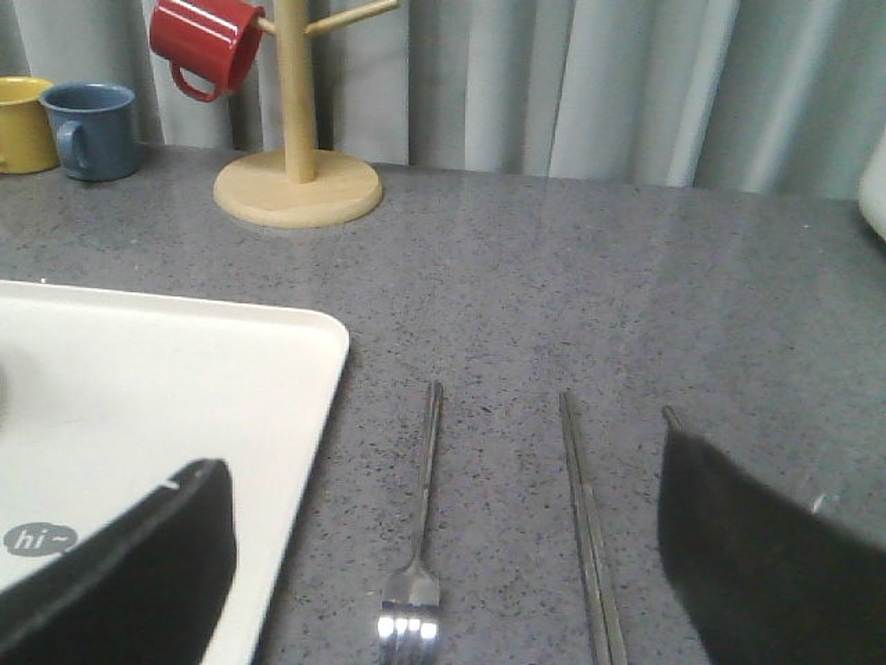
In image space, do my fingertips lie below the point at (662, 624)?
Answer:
No.
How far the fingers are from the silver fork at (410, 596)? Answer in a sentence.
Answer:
Distance from the claw tips to the silver fork at (410, 596) is estimated at 206 mm.
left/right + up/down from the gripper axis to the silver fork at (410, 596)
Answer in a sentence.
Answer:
In the gripper frame, pointing the fingers straight at the silver fork at (410, 596) calls for a shift of 16 mm to the left and 149 mm down.
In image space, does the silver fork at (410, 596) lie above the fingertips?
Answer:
No.
